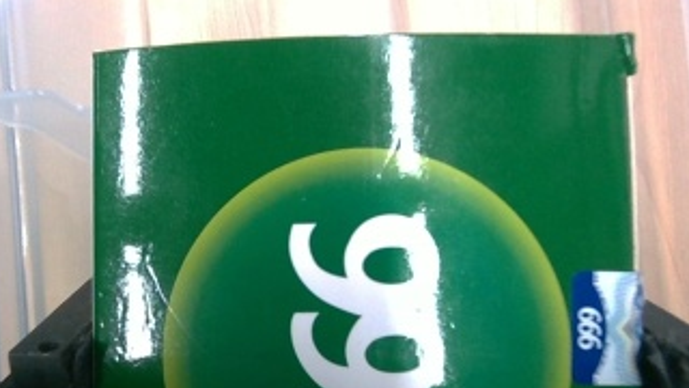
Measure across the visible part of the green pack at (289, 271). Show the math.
Real size ~ 7.8 cm
Edges: (95, 271), (631, 271)
Size in the image = 631 - 95 = 536 px
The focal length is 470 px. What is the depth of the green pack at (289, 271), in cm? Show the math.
Distance = focal length * real size / size in the image = 470 * 7.8 / 536 = 6.8 cm
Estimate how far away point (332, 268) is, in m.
0.067
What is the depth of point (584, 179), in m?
0.066
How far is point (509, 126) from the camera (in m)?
0.066
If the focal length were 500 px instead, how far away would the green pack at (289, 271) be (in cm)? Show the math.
Distance = focal length * real size / size in the image = 500 * 7.8 / 536 = 7.3 cm
